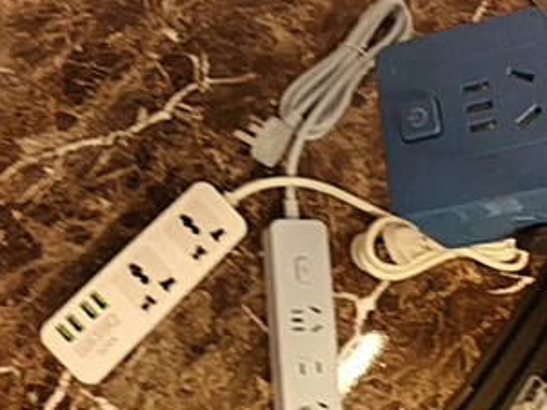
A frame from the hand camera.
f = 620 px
If a scanner moves across this frame right to left, which of the dark blue socket cube located at column 478, row 122 or the white power strip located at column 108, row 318 gets scanned earlier?
1) the dark blue socket cube
2) the white power strip
Answer: 1
Would the camera flash's light be weaker by the time it reached the white power strip than at the dark blue socket cube located at column 478, row 122?
1) no
2) yes
Answer: 2
If you scatter-plot the objects' pixel coordinates on matplotlib's default y-up axes without inverting them, which of the white power strip or the dark blue socket cube located at column 478, row 122 is plotted higher?
1) the dark blue socket cube
2) the white power strip
Answer: 2
Does nudging the white power strip toward the right edge of the picture mean closing in on the dark blue socket cube located at column 478, row 122 sideways?
1) yes
2) no
Answer: 1
If a horizontal line swept up the image from its bottom edge, which would it touch first, the dark blue socket cube located at column 478, row 122 or the white power strip?
1) the white power strip
2) the dark blue socket cube
Answer: 1
